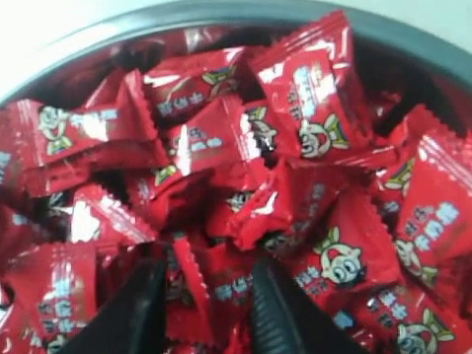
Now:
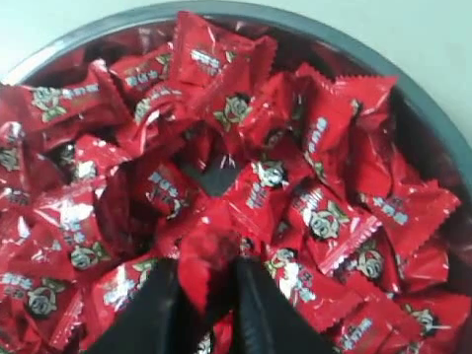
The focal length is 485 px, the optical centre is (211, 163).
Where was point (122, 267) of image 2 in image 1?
out of view
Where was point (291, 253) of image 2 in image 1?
out of view
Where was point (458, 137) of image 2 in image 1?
out of view
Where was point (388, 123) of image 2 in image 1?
out of view
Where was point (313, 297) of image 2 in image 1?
out of view
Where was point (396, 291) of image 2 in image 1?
out of view
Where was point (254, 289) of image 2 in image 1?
on the gripper
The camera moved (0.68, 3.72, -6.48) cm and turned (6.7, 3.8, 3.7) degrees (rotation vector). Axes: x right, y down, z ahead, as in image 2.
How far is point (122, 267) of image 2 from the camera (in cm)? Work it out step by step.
Match in image 1: out of view, so can't triangulate
Depth ~ 18.7 cm
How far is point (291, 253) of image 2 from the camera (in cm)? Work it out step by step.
Match in image 1: out of view, so can't triangulate
Depth ~ 19.5 cm
